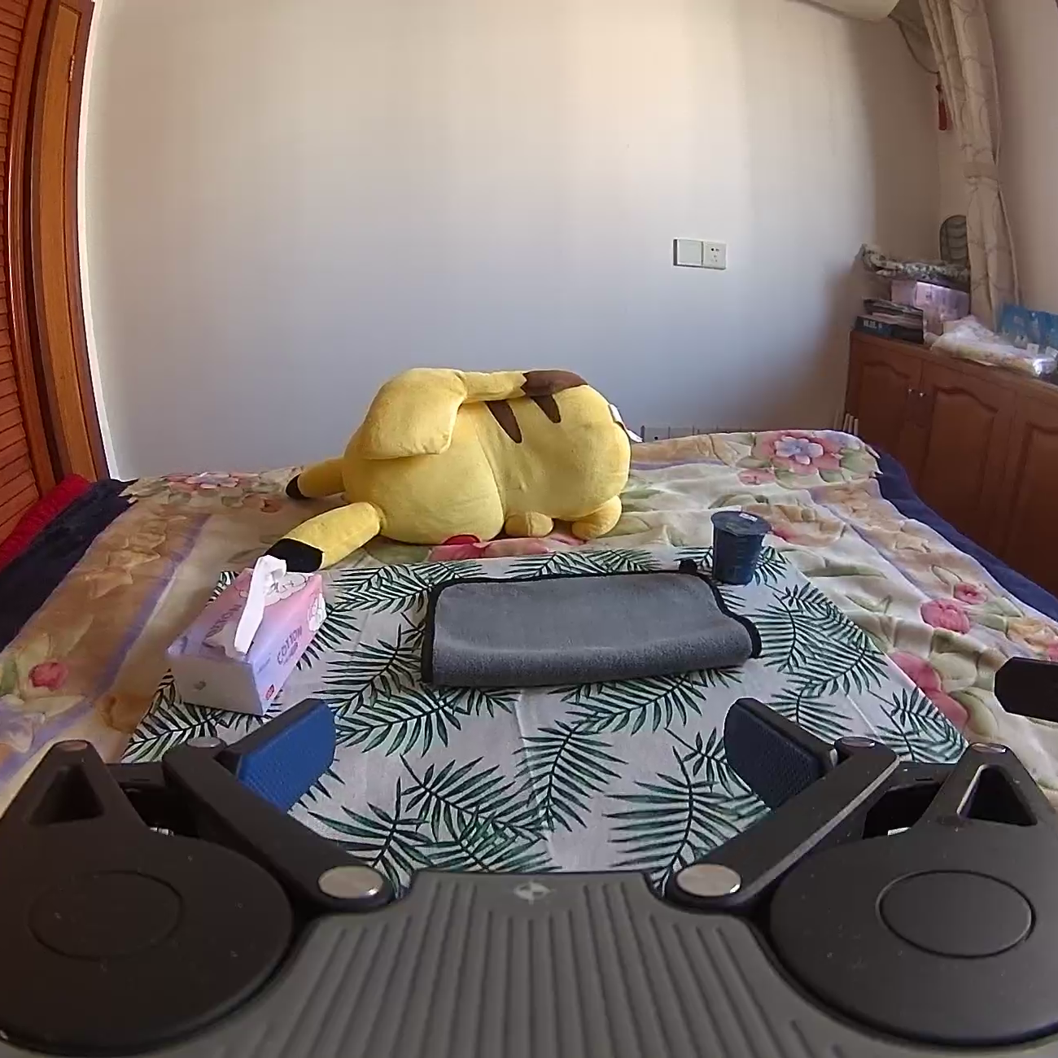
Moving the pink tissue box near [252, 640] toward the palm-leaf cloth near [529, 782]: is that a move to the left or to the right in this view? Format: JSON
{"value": "right"}
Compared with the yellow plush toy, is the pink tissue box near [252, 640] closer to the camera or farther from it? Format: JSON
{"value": "closer"}
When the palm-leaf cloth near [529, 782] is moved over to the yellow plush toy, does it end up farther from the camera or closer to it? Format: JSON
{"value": "farther"}
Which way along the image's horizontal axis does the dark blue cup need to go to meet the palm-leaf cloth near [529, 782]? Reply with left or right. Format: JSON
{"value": "left"}
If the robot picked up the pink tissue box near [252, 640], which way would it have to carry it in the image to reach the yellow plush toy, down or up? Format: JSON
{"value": "up"}
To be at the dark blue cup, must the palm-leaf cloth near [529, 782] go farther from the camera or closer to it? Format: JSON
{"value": "farther"}
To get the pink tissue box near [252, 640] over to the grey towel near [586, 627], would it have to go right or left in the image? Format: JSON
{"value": "right"}
